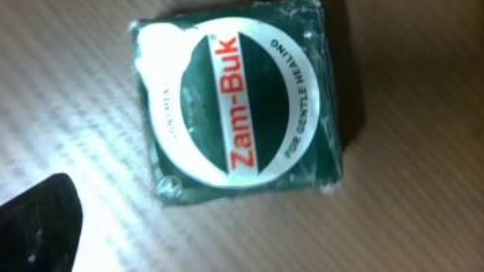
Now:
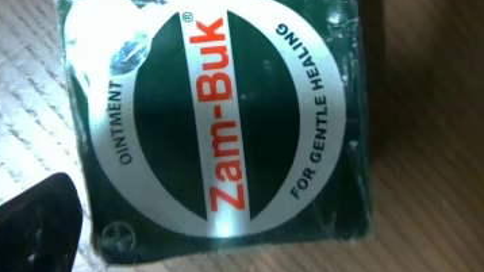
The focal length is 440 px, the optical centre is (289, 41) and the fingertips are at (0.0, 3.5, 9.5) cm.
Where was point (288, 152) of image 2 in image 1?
[282, 126]
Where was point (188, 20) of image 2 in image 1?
[213, 39]
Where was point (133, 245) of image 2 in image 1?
[180, 192]
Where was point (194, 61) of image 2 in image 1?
[217, 66]
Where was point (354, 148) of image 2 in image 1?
[326, 122]
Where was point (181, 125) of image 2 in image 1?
[210, 109]
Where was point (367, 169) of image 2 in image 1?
[336, 136]
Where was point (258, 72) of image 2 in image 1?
[260, 72]
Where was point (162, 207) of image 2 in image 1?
[199, 166]
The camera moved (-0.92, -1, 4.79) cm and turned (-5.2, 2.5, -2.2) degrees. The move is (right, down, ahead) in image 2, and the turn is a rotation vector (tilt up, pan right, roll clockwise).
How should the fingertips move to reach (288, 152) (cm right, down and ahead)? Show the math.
Same point in image 1: (282, 126)
Lens distortion: small
Corrected for the turn = (282, 126) rotated by (5.2, -2.5, 2.2) degrees = (261, 85)
Disparity in y = 85 - 152 = -67 px
Pixels from centre = 85 - 41 = 44 px
Depth = (focal length × move down - pixels from centre × move ahead) / disparity = (440 × (-1) - 44 × 4.79) / (-67) = (-440 - 210.76) / (-67) = -650.76 / (-67) = 9.7 cm
Right of the camera = (x - centre x) × depth / focal length = (288 - 289) × 9.7 / 440 = 0.0 cm
Down from the camera = (y - centre y) × depth / focal length = (152 - 41) × 9.7 / 440 = 2.4 cm
From the fingertips = (right, down, depth) - fingertips = (0.0, 2.4, 9.7) - (0.0, 3.5, 9.5) = (0.0, -1.1, 0.2) cm
Between the fingers? maybe
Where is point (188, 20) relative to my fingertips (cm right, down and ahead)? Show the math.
Same point in image 1: (213, 39)
Lens distortion: small
Corrected for the turn = (213, 39) rotated by (5.2, -2.5, 2.2) degrees = (194, -5)
Disparity in y = -5 - 20 = -25 px
Pixels from centre = -5 - 41 = -46 px
Depth = (focal length × move down - pixels from centre × move ahead) / disparity = (440 × (-1) - (-46) × 4.79) / (-25) = (-440 - (-220.34)) / (-25) = -219.66 / (-25) = 8.8 cm
Right of the camera = (x - centre x) × depth / focal length = (188 - 289) × 8.8 / 440 = -2.0 cm
Down from the camera = (y - centre y) × depth / focal length = (20 - 41) × 8.8 / 440 = -0.4 cm
From the fingertips = (right, down, depth) - fingertips = (-2.0, -0.4, 8.8) - (0.0, 3.5, 9.5) = (-2.0, -3.9, -0.7) cm
Between the fingers? no
